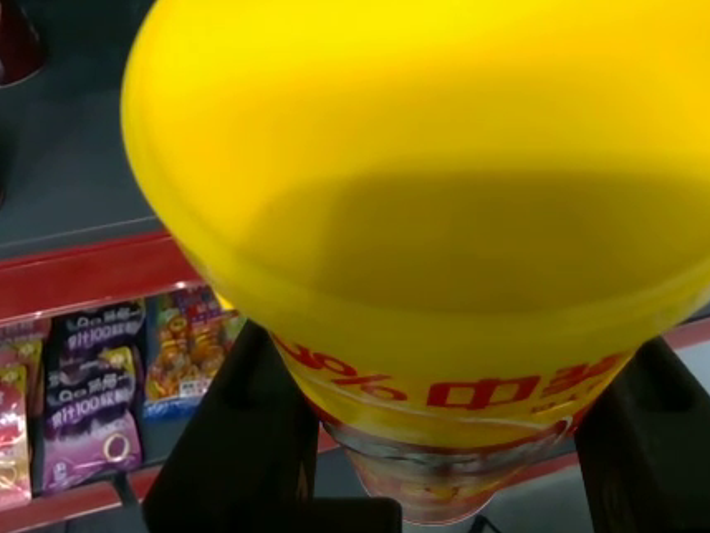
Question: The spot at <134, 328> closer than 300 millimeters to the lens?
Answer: No.

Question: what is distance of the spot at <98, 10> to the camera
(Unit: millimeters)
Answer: 485 millimeters.

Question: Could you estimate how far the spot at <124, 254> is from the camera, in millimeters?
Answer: 332 millimeters.

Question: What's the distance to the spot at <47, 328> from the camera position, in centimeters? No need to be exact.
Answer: 76 centimeters.

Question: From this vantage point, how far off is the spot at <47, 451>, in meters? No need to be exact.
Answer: 0.68 meters.

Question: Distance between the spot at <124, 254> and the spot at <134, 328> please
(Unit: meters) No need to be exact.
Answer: 0.46 meters.

